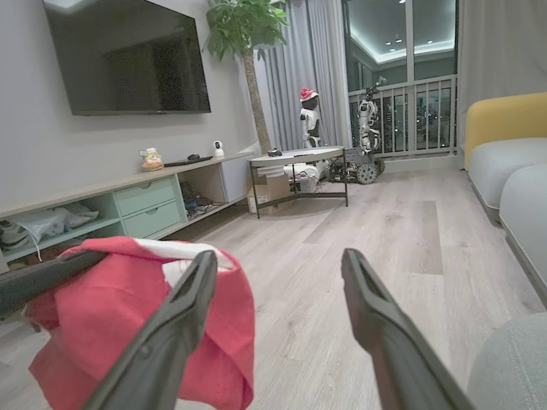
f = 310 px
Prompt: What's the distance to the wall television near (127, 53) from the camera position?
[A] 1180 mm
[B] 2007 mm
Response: [B] 2007 mm

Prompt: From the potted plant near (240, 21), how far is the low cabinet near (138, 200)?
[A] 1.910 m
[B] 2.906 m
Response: [A] 1.910 m

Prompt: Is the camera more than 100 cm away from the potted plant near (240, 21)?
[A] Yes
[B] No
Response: [A] Yes

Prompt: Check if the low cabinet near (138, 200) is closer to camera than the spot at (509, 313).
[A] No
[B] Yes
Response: [A] No

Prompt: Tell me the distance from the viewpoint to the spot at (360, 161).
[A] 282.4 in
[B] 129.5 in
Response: [B] 129.5 in

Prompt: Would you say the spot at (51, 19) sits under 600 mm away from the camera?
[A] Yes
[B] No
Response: [B] No

